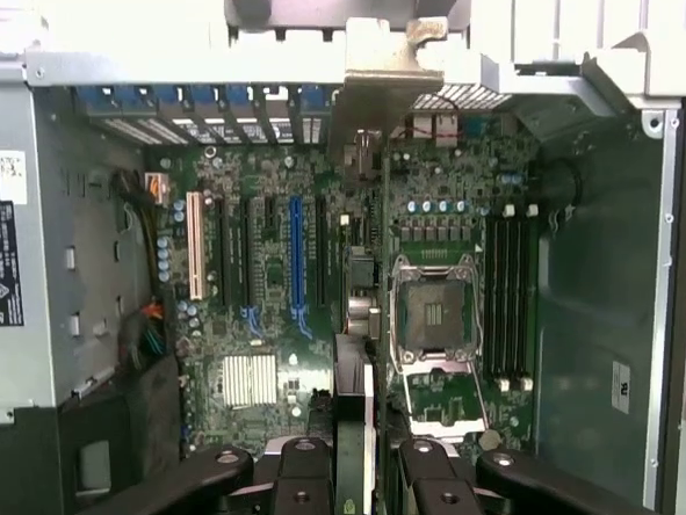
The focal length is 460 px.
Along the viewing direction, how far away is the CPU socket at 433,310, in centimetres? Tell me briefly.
Along the camera's viewing axis, the CPU socket at 433,310 is 39.3 cm out.
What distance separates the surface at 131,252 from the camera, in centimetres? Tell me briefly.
The camera is separated from the surface at 131,252 by 34.2 cm.
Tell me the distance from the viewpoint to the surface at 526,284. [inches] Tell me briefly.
The surface at 526,284 is at a depth of 15.6 in.
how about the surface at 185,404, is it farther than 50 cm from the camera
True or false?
False
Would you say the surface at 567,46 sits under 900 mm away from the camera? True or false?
True
